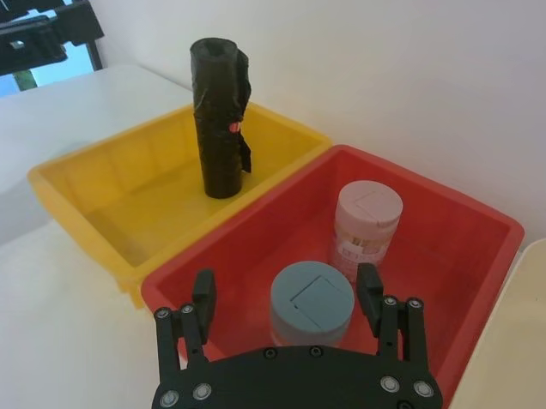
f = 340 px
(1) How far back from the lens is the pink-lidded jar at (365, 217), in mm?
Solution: 245
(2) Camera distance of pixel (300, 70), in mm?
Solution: 410
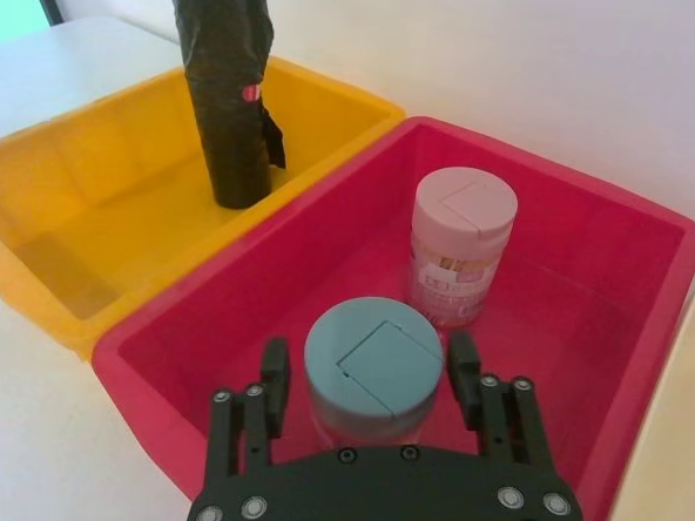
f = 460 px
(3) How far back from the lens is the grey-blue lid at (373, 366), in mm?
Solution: 156
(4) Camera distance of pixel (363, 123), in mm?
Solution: 313
